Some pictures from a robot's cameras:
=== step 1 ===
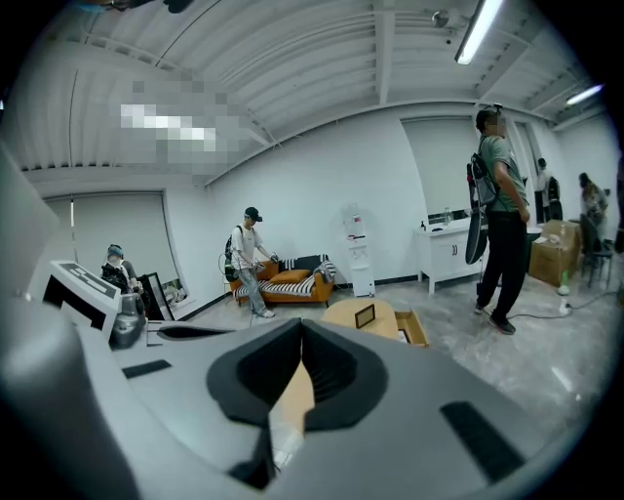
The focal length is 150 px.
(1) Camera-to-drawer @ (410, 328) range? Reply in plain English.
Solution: Approximately 0.78 meters.
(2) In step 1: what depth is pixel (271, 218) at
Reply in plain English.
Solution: 2.59 meters.
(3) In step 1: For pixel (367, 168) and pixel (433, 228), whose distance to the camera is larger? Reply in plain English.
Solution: The farther one is pixel (367, 168).
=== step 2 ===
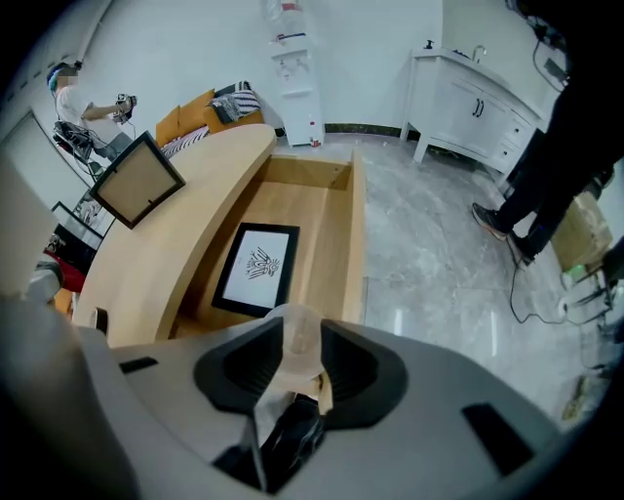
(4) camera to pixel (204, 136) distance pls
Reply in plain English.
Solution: 0.81 meters from the camera.
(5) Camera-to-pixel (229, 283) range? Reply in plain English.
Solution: Looks like 0.21 meters.
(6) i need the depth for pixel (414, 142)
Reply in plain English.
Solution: About 1.02 meters from the camera.
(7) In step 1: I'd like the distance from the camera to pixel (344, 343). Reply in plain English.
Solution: 0.07 meters.
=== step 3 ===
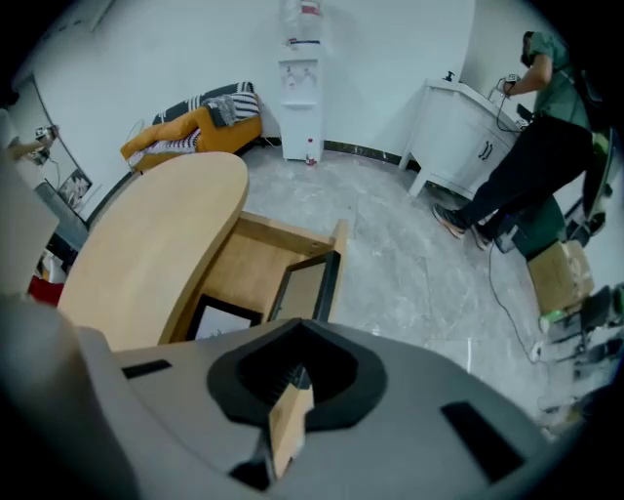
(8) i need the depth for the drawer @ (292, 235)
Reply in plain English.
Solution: 0.24 meters or so.
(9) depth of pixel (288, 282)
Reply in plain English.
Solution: Estimated at 0.24 meters.
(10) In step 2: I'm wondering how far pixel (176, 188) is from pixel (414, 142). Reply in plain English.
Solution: Roughly 1.79 meters in a straight line.
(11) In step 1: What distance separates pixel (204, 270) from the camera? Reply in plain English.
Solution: Estimated at 2.75 meters.
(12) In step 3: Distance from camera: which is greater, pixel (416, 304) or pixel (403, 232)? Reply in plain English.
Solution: I think pixel (403, 232).
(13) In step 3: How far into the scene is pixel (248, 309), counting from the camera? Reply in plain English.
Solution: Around 0.22 meters.
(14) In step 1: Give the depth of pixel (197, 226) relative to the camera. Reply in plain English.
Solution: Roughly 2.71 meters from the viewpoint.
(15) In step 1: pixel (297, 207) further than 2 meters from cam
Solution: Yep.
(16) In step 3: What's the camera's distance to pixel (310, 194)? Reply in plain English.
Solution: That's 0.89 meters.
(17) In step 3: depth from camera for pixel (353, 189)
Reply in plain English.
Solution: Approximately 0.92 meters.
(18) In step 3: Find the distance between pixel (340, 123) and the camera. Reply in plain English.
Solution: 1.01 meters or so.
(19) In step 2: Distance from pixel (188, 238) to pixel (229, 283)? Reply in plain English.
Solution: I'd say 0.10 meters.
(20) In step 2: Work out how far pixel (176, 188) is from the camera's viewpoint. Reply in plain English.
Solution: The depth is 0.20 meters.
